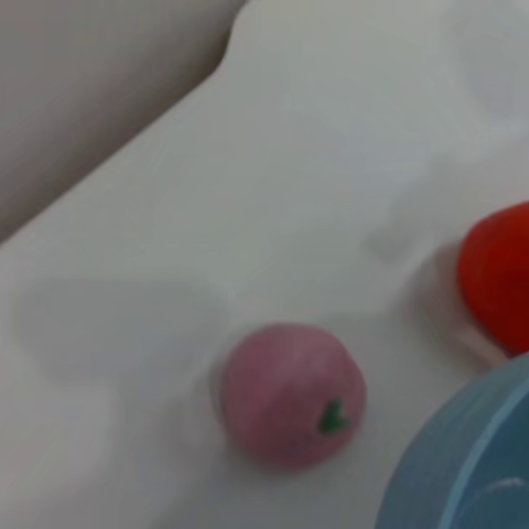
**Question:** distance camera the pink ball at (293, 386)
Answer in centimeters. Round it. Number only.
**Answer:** 28

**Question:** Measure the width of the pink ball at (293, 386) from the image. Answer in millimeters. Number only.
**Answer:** 63

